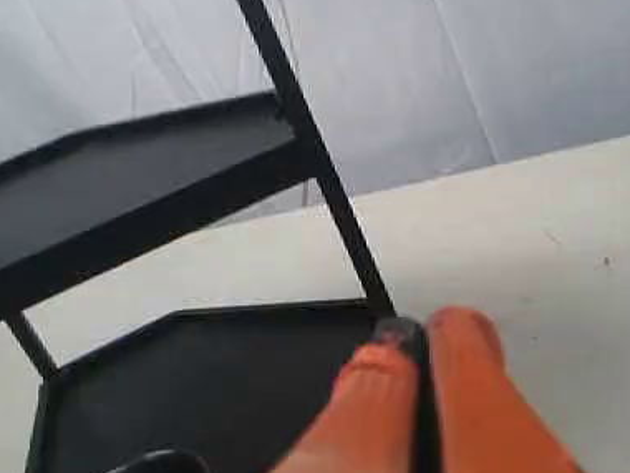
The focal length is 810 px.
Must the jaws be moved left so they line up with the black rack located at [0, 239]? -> Yes
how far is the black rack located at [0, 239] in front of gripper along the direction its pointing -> Approx. 27.1 cm
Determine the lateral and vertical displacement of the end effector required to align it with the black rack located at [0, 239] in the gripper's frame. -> 21.1 cm left, 11.0 cm down
